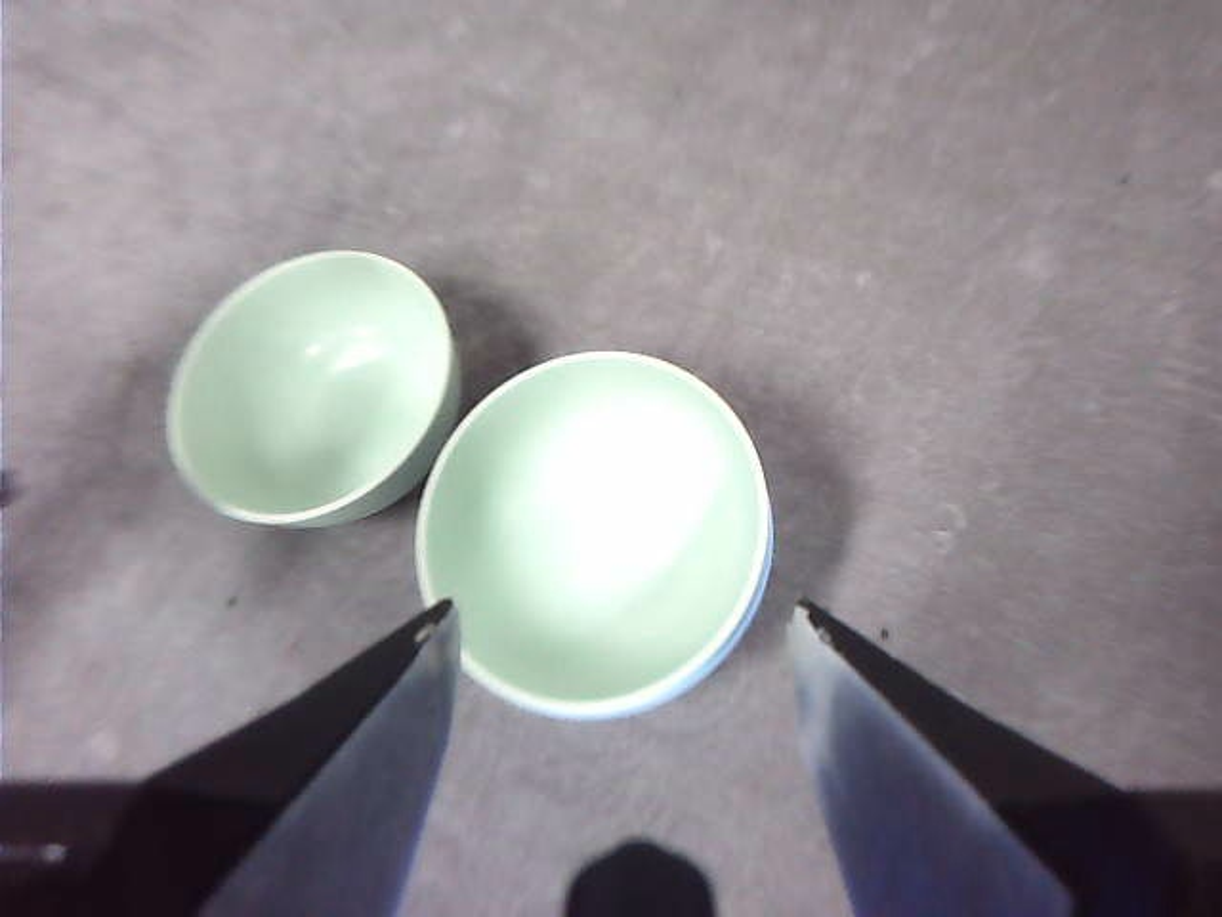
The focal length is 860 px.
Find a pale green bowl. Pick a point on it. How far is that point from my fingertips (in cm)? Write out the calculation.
Where the fingertips would meet: at (633, 662), depth ≈ 12.3 cm
Pale green bowl: at (312, 409), depth ≈ 43.7 cm
Forward = object depth - fingertip depth = 43.7 - 12.3 = 31.4 cm
Right of the fingertips ≈ -16.0 cm
Down from the fingertips ≈ -5.3 cm
Total distance = sqrt(forward^2 + right^2 + down^2) = sqrt(31.4^2 + (-16.0)^2 + (-5.3)^2) = 35.6 cm
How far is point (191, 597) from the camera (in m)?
0.422
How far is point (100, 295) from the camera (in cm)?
51.7
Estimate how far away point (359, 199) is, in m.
0.504
